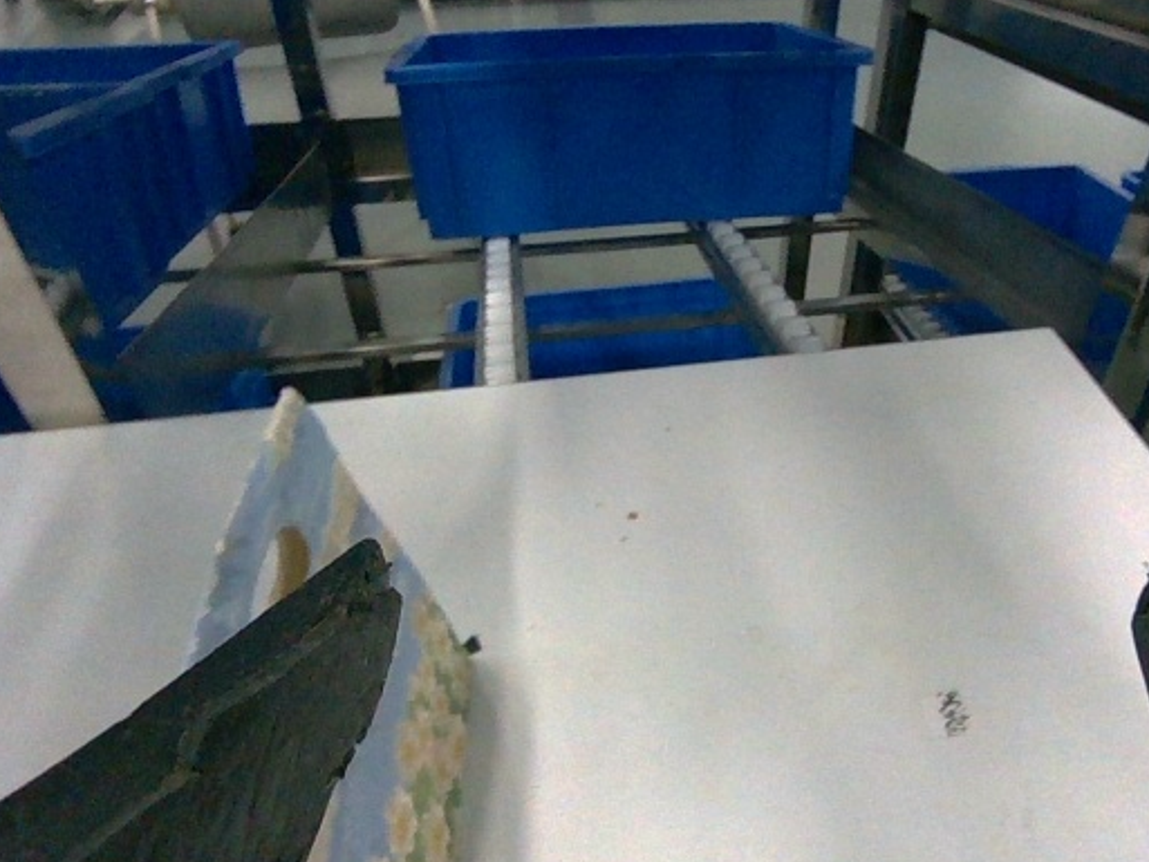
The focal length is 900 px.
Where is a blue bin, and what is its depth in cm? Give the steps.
Pixel: (762, 155)
Edges: (407, 138), (850, 116)
Span in the image = √((850 - 407)² + (138 - 116)²) = 444 px
Real span ≈ 43.3 cm
Depth = focal length × real span / span in the image = 900 × 43.3 / 444 = 87.8 cm
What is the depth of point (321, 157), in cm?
107.8
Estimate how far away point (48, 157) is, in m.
0.614
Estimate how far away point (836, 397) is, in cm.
50.4
